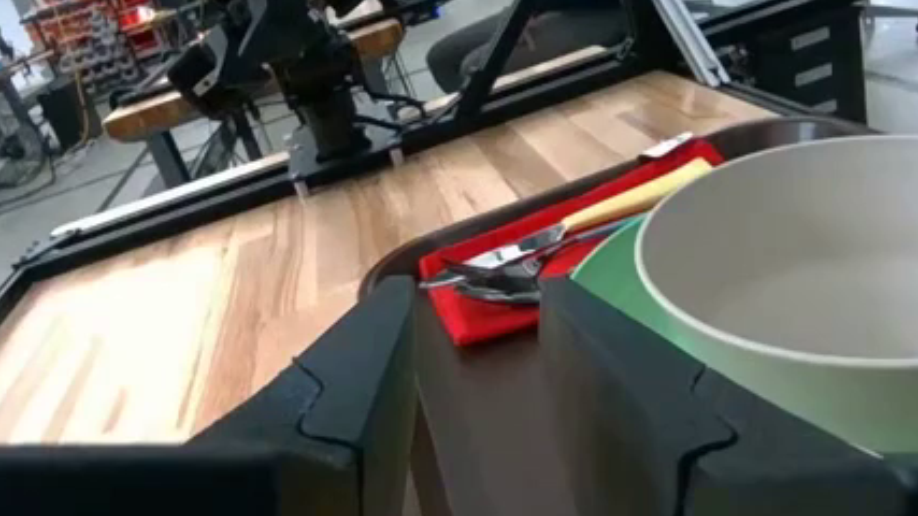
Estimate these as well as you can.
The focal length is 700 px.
**Question:** Estimate the straight-line distance from the gripper tips to the cloth at column 474, row 319. (in inches) Leave out the unit.
**Answer:** 12.3

